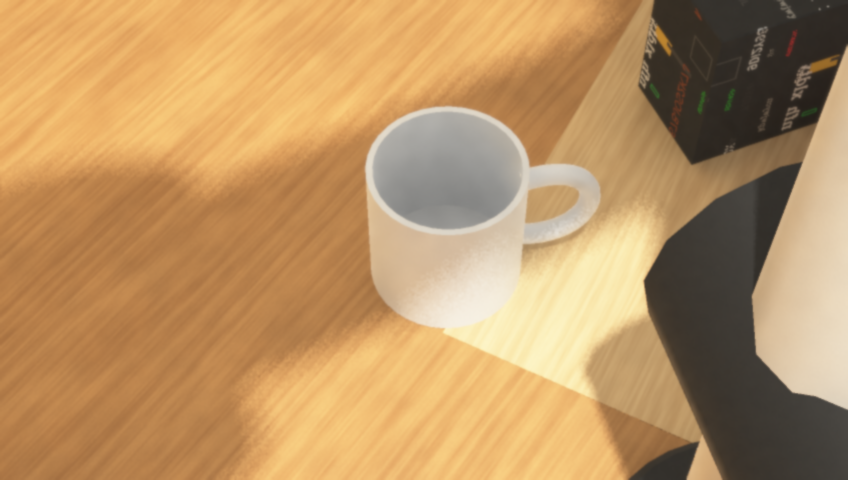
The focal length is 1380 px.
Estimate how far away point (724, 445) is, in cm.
41.1
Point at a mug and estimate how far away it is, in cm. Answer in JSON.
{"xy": [457, 191], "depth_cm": 69.1}
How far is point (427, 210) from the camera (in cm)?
69.9
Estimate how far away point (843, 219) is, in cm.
33.4
